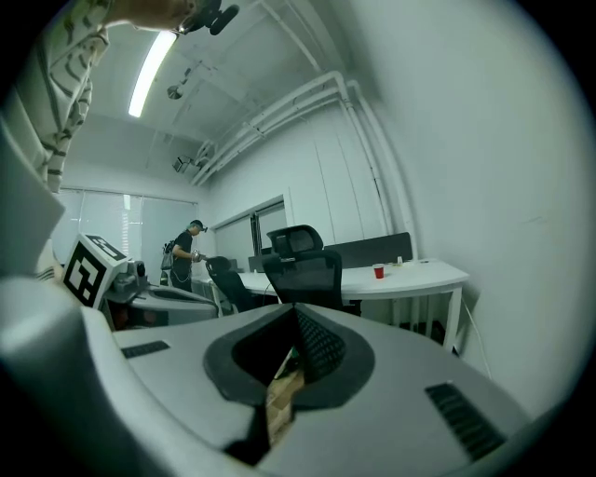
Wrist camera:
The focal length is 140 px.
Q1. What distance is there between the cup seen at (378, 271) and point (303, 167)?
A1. 1.50 m

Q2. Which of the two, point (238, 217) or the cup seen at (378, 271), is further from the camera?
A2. Point (238, 217)

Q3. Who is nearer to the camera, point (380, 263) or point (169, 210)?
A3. Point (380, 263)

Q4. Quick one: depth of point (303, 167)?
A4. 1.71 m

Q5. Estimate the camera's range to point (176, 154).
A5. 2.32 m

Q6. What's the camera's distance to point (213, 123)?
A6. 2.05 m

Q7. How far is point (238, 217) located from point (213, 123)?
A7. 1.95 m

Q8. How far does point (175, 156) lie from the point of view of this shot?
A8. 2.31 m

